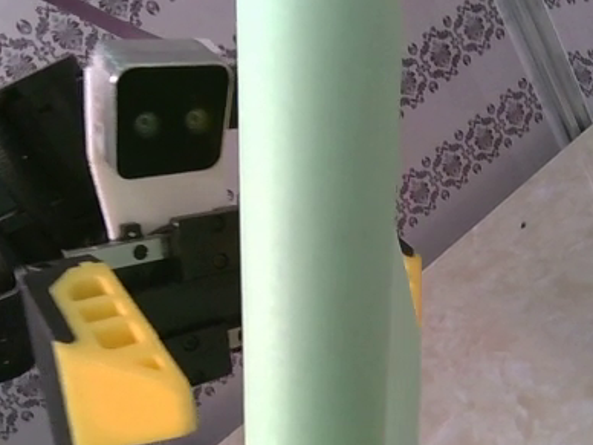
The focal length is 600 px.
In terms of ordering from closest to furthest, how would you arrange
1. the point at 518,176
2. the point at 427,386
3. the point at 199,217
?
the point at 199,217 < the point at 427,386 < the point at 518,176

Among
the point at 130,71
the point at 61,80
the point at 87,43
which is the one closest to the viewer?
the point at 130,71

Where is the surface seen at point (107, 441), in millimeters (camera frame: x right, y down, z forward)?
(-46, 53, 141)

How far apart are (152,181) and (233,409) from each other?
0.60m

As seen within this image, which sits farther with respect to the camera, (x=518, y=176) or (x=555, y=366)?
(x=518, y=176)

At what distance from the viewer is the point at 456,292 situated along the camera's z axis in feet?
2.29

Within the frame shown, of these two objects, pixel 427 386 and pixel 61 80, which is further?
pixel 427 386

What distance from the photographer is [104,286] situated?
17.8 cm

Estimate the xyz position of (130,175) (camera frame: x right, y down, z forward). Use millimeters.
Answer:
(-55, -15, 205)

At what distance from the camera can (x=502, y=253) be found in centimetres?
70.8

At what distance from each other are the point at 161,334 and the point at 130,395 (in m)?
0.08

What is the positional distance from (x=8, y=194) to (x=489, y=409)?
442mm

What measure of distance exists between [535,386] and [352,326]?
530 mm

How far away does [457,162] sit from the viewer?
0.82 meters

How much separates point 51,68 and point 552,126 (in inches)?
29.95

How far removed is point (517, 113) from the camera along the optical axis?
2.729 ft

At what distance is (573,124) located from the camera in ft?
2.74

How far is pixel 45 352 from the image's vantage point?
0.499 feet

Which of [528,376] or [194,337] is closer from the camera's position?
[194,337]

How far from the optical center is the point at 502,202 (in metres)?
0.80

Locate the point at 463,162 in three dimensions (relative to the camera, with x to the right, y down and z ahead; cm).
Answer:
(22.7, -8.0, 82.3)

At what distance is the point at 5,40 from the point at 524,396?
0.60 meters

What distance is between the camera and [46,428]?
0.70 m
